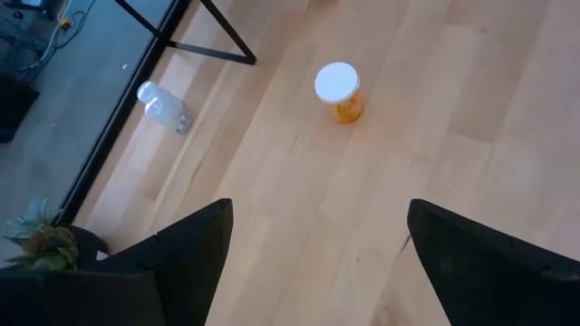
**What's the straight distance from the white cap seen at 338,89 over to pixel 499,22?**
203 millimetres

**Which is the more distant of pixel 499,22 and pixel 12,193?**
Pixel 12,193

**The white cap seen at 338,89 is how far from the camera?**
299 millimetres

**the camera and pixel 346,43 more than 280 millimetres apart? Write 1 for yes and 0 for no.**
1

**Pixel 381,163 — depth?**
328 millimetres

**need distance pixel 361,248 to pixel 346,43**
263 millimetres

